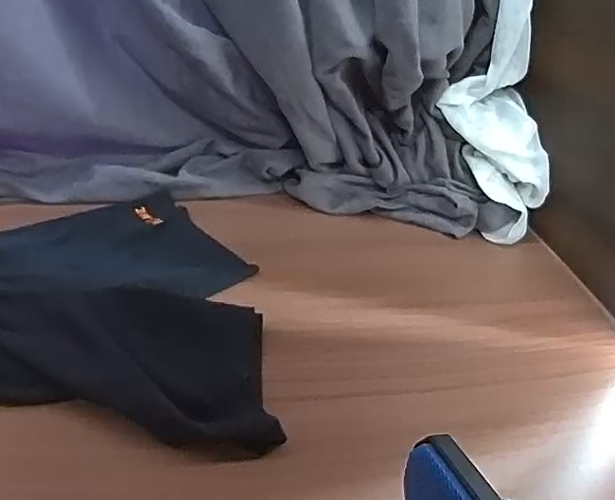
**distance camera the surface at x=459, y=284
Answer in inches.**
22.2 in

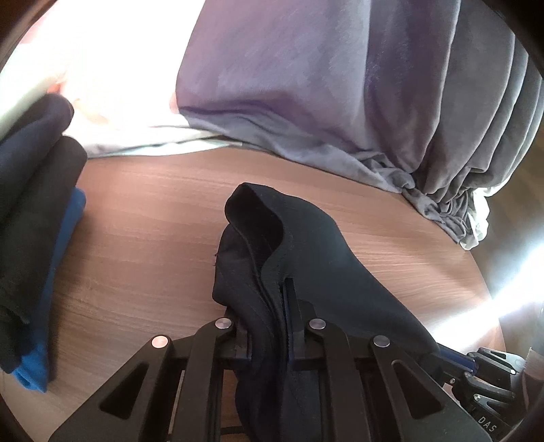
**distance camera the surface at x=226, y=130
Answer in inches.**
11.1 in

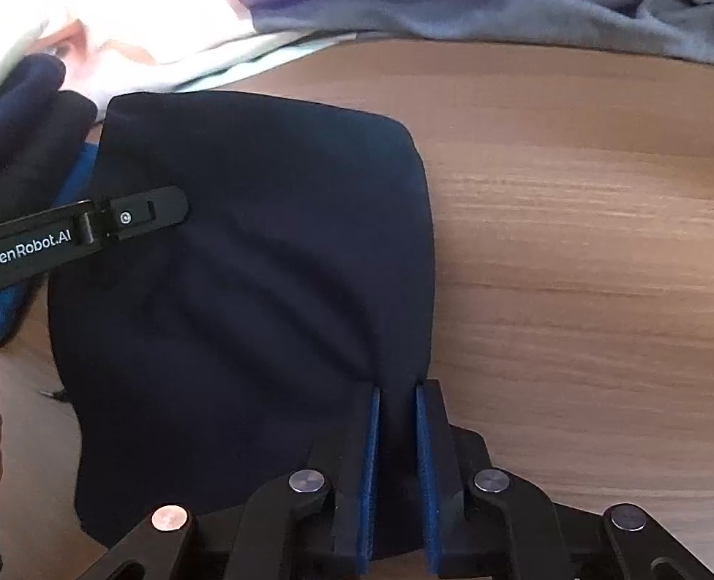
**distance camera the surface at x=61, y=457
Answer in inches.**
7.1 in

